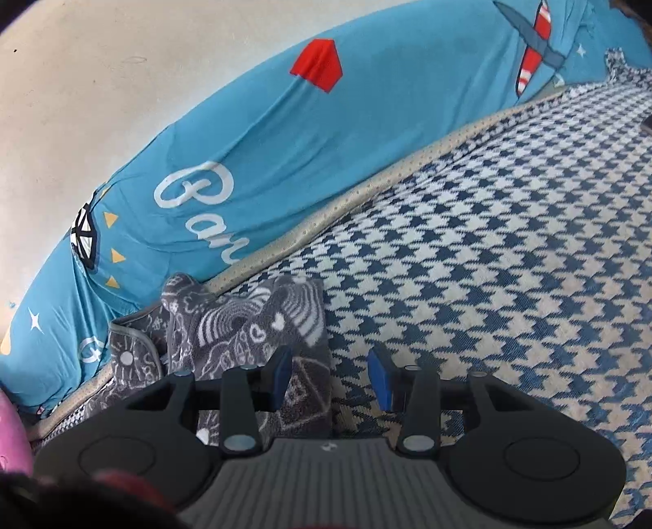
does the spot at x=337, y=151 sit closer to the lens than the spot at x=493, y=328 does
no
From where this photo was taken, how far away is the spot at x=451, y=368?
16 cm
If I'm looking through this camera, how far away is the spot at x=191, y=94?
29 cm
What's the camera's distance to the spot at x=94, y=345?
34 cm
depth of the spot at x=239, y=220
30 cm
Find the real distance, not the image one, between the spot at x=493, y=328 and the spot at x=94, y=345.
47 cm
